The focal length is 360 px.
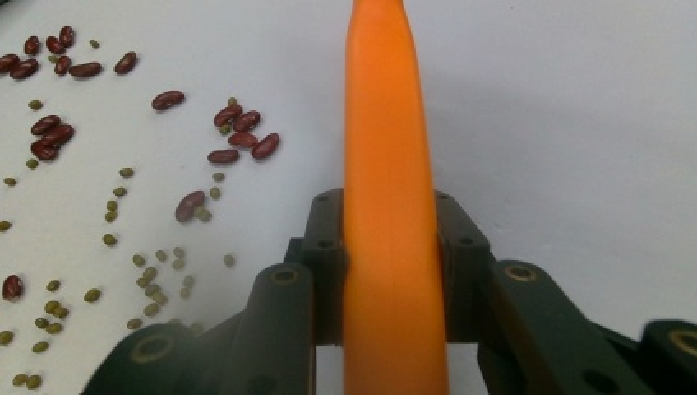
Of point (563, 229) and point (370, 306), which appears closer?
point (370, 306)

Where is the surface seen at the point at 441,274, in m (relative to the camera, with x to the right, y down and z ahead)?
(0.020, 0.017, 0.078)

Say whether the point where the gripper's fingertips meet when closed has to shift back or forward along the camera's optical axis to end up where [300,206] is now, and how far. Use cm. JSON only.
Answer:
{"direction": "forward", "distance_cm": 4.9}

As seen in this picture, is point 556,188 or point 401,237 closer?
point 401,237

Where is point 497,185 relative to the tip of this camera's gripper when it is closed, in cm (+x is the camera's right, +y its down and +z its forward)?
(5.8, -1.2, 4.7)

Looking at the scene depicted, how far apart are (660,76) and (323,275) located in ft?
0.676

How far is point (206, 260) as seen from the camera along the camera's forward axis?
15.4cm

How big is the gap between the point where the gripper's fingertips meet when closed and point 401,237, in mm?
35

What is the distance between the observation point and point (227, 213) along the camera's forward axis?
0.163 m

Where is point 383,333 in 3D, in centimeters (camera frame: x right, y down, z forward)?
(0.7, 2.7, 7.1)

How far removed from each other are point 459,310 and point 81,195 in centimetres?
18.4

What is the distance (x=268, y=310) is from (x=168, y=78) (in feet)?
0.618

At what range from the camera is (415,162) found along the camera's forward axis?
0.271ft

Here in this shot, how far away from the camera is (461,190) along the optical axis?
160mm

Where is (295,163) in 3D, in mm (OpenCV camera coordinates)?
(-25, -16, 172)

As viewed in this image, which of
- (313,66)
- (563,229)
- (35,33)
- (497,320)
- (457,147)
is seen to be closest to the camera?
(497,320)

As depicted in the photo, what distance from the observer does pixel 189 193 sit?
6.65 inches

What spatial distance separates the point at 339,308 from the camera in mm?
77

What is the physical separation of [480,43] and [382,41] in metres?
0.131

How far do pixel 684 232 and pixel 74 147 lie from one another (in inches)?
11.28

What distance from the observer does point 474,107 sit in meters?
0.178

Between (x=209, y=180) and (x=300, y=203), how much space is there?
47 millimetres

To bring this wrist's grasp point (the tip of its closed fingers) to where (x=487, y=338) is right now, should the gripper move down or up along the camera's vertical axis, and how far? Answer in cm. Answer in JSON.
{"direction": "down", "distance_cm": 2.1}

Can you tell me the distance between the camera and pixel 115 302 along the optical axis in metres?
0.149

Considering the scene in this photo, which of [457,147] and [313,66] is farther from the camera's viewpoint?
[313,66]

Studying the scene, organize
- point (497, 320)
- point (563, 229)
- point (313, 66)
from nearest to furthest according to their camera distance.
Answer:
1. point (497, 320)
2. point (563, 229)
3. point (313, 66)

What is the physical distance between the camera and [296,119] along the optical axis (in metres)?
0.183
